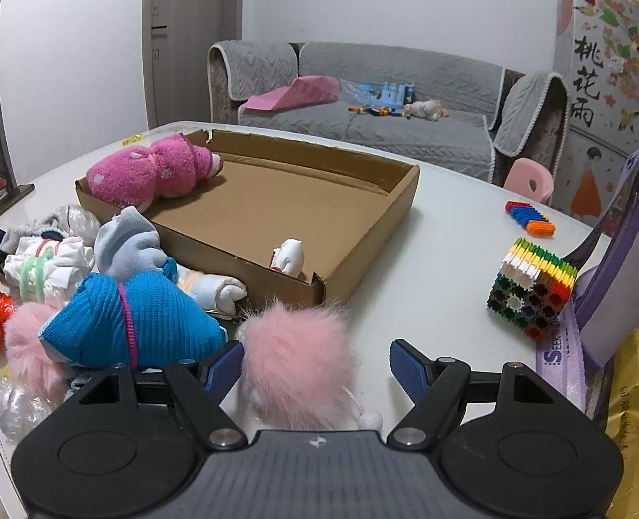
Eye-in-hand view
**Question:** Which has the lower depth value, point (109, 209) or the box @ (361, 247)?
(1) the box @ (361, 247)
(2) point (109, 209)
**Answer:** 1

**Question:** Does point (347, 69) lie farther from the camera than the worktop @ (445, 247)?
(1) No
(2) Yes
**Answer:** 2

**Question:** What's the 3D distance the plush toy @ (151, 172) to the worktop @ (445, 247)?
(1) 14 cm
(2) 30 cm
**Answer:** 2

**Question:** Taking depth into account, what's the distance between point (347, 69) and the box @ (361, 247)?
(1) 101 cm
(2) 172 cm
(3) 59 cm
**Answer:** 2

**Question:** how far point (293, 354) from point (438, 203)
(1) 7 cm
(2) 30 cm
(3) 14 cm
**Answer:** 2

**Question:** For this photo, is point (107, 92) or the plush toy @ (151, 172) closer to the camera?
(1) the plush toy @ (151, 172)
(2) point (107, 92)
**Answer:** 1

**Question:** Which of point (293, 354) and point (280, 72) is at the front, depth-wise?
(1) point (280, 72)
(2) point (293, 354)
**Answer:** 2

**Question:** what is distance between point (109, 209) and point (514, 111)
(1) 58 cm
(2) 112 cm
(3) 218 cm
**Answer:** 2

